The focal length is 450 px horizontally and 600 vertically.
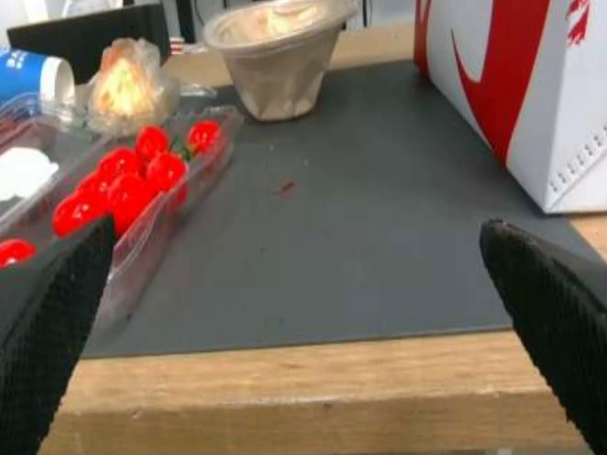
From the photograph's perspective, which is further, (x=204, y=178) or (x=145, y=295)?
(x=204, y=178)

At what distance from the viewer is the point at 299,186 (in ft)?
1.001

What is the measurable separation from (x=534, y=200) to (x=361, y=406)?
14.5cm

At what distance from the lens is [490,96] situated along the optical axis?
0.285 metres

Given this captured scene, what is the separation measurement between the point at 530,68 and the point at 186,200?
0.201m

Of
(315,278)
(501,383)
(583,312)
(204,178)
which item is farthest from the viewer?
(204,178)

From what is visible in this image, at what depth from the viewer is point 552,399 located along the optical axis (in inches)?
6.21

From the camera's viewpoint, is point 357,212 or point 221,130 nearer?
point 357,212

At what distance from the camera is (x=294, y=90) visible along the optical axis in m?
0.395

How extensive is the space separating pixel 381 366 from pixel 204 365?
0.072 metres

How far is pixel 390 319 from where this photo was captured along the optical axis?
0.195m

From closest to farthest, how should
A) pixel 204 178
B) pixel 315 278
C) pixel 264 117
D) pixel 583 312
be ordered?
pixel 583 312 < pixel 315 278 < pixel 204 178 < pixel 264 117

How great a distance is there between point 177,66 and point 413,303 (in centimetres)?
59.7

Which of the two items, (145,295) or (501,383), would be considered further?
(145,295)

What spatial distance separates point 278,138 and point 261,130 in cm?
2.5

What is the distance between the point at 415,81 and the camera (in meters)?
0.466

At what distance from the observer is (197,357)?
188 mm

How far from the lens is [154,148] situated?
1.090 feet

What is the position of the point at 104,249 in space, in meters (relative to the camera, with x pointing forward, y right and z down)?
(0.112, -0.052, 0.004)

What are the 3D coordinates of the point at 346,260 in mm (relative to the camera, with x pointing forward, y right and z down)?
(231, 21, 13)

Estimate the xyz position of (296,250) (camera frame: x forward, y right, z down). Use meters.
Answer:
(0.244, -0.004, 0.009)

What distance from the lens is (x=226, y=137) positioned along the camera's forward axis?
13.57 inches

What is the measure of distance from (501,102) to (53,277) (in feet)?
0.846
